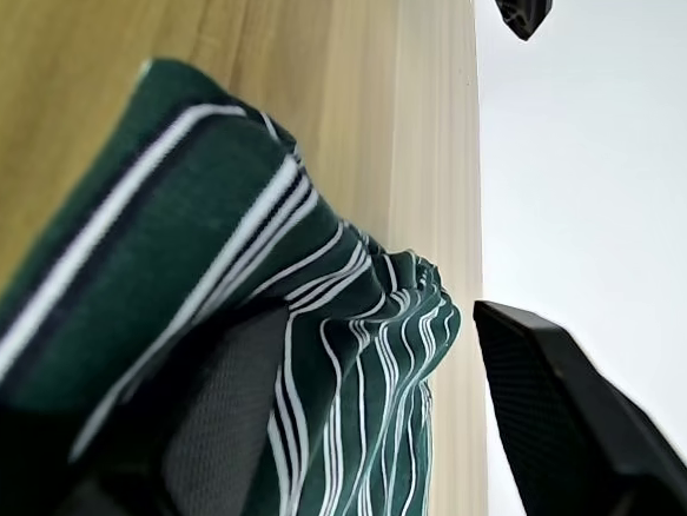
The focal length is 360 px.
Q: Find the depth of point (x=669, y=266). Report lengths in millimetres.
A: 480 mm
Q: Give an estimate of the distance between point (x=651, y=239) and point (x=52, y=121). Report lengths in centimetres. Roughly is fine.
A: 65 cm
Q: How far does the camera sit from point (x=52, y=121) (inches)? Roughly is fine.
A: 4 in
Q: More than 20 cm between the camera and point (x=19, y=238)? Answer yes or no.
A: no
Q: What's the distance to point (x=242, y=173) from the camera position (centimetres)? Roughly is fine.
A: 8 cm
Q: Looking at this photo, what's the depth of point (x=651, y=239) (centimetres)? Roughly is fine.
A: 50 cm
